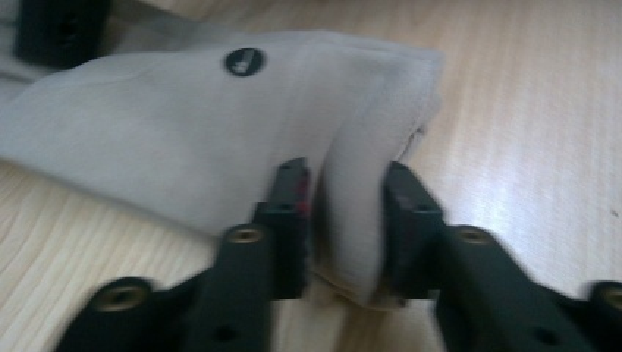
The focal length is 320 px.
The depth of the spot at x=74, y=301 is 112 mm.
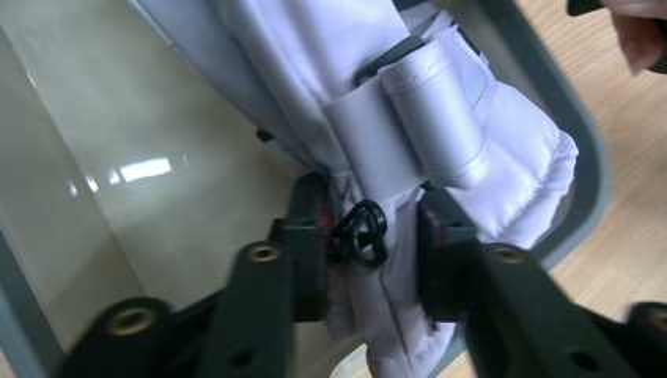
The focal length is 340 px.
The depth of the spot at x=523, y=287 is 61 mm.
